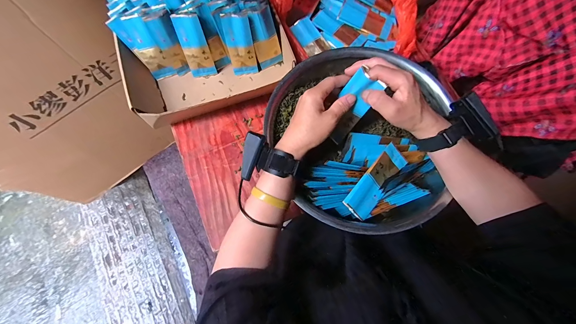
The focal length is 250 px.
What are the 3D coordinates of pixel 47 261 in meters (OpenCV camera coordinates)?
(-1.044, 0.430, 1.074)

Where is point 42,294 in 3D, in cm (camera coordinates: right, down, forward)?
(-101.3, 54.5, 102.4)

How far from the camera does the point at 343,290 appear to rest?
0.295 m

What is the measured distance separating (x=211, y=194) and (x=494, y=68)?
0.647 metres

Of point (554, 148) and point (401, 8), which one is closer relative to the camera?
point (554, 148)

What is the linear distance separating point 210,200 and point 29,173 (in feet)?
2.117

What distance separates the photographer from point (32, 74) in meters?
0.585

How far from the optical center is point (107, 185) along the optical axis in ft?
3.162

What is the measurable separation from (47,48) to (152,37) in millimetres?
288

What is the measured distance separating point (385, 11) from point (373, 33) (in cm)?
7.5

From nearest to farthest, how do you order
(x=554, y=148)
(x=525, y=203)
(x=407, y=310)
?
(x=407, y=310)
(x=525, y=203)
(x=554, y=148)

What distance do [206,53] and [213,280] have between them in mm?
441

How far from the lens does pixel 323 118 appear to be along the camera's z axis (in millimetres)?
343

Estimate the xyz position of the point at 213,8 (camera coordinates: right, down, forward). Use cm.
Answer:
(-14.4, -29.6, 47.9)

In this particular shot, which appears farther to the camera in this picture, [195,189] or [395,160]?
[195,189]

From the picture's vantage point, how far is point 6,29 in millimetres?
505

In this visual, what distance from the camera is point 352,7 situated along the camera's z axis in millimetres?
574

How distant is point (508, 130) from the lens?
20.03 inches

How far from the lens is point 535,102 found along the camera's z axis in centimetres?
44.1

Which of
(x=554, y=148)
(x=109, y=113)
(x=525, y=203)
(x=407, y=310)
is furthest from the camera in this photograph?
(x=109, y=113)

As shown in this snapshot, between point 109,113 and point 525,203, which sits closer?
point 525,203

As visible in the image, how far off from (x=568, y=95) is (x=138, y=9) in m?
0.772

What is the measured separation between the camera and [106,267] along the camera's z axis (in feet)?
3.239
